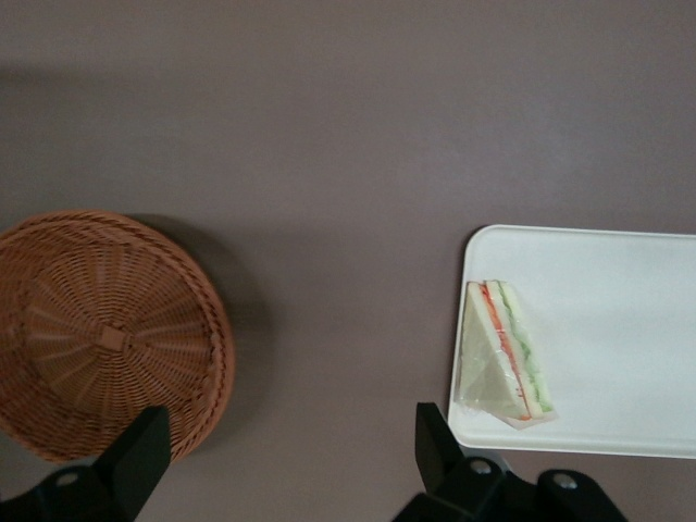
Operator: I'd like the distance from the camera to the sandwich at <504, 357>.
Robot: Around 41.5 cm.
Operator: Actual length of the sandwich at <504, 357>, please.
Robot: Around 15.2 cm.
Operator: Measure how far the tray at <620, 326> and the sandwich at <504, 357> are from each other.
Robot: Around 16.7 cm.
